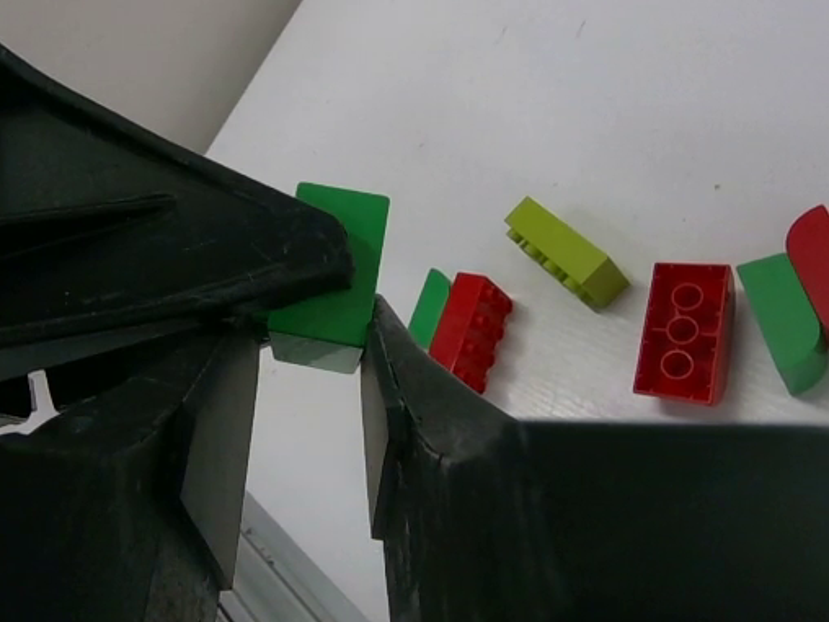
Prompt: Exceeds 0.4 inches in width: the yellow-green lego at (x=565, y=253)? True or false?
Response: true

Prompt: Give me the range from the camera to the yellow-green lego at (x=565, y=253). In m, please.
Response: Close to 0.323 metres.

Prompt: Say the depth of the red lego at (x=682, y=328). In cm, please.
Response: 28.3 centimetres, roughly.

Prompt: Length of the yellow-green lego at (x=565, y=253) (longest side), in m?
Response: That's around 0.071 metres.

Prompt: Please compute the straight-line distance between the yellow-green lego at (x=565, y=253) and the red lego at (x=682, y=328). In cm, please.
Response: roughly 6.4 centimetres

